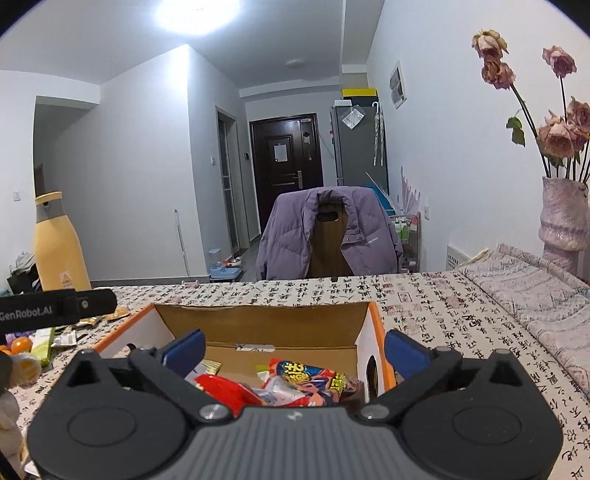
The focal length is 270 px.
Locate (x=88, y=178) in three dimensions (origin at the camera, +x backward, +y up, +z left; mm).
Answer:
(-2610, 1123, 2627)

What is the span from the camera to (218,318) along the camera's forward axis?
1.227ft

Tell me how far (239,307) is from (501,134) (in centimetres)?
103.1

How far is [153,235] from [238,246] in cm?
137.7

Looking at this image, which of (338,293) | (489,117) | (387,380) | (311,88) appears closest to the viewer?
(387,380)

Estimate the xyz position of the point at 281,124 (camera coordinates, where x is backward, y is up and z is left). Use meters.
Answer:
(-4.288, 2.441, 0.249)

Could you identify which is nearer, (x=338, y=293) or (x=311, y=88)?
(x=338, y=293)

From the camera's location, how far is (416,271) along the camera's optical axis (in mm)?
1982

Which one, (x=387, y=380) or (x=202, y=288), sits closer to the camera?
(x=387, y=380)

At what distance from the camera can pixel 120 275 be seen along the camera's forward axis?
9.696ft

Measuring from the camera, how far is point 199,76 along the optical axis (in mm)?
2498

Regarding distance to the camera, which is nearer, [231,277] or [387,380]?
[387,380]

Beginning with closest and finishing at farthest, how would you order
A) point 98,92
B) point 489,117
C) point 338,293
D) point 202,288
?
point 338,293 < point 202,288 < point 489,117 < point 98,92

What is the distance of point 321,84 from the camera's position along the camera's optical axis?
3759 millimetres

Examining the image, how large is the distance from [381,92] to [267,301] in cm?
281.9

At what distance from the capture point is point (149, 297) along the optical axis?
0.613 meters

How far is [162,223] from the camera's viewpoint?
2.709 meters

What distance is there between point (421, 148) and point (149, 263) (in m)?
2.933

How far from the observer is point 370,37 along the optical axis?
6.904 feet

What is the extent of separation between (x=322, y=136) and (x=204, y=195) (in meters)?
2.499

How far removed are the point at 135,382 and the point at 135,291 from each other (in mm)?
708

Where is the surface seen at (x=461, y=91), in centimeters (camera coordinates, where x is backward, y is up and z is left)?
(-88.6, 79.8, -75.2)

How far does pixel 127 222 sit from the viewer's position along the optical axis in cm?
273.5
